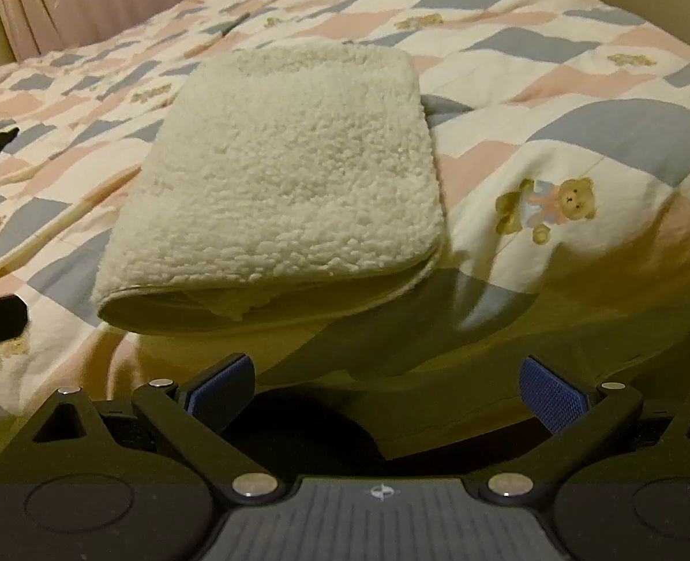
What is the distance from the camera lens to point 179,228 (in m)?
0.245

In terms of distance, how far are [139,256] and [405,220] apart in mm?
164

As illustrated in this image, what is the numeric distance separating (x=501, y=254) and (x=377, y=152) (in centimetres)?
11.2

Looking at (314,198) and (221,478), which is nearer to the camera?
(221,478)

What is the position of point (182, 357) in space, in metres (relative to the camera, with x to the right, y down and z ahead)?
(-0.117, 0.055, 0.291)

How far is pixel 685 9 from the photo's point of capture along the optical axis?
3.241 feet

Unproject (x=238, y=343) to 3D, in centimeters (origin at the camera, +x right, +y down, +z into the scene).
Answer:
(-7.3, 4.3, 28.7)

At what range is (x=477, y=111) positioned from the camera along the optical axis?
0.398 m

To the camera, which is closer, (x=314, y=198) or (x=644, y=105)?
(x=314, y=198)

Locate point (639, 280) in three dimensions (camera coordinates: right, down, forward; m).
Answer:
(0.238, 0.003, 0.292)

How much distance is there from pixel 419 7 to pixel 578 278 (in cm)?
61.1

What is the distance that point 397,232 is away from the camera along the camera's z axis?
0.255 meters

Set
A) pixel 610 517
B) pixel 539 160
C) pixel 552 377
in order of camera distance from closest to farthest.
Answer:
pixel 610 517 < pixel 552 377 < pixel 539 160

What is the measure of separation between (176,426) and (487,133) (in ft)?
1.117

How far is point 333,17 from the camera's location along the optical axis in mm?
711

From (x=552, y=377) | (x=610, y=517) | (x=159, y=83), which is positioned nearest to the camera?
(x=610, y=517)

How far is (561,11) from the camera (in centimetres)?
57.7

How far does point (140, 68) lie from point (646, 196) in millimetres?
947

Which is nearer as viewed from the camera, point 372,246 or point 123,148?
point 372,246

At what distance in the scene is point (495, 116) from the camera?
1.248 ft

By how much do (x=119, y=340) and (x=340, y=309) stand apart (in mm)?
181

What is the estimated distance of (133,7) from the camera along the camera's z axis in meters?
1.625

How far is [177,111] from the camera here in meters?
0.337
